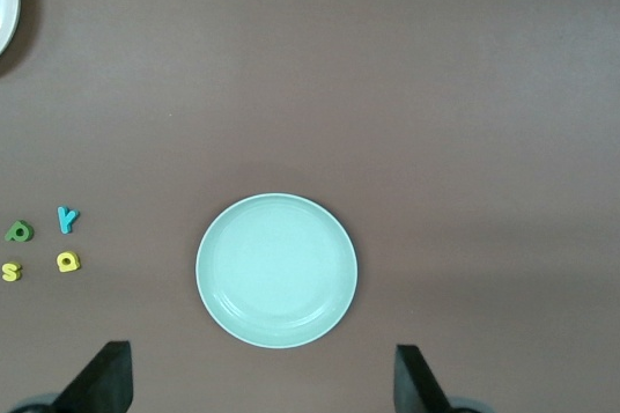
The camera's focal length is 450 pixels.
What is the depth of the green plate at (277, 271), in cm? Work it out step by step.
Physical span ≈ 19.9 cm
Edges: (196, 271), (358, 271)
Span in the image = 358 - 196 = 162 px
Distance = focal length · physical span / span in the image = 450 · 19.9 / 162 = 55.3 cm
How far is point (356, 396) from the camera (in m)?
0.59
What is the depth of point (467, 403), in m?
0.58
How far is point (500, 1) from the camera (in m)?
0.51
